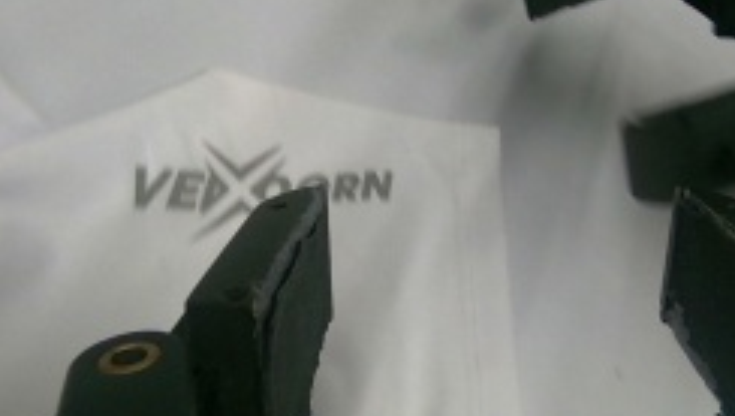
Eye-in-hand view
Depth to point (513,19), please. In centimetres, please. 24.4 centimetres.
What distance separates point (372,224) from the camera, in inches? 7.0 inches.
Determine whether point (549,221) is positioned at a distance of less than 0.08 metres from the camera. No.
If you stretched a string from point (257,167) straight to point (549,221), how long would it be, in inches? 3.6 inches.
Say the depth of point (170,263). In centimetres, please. 15.5 centimetres.
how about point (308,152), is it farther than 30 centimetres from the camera No.
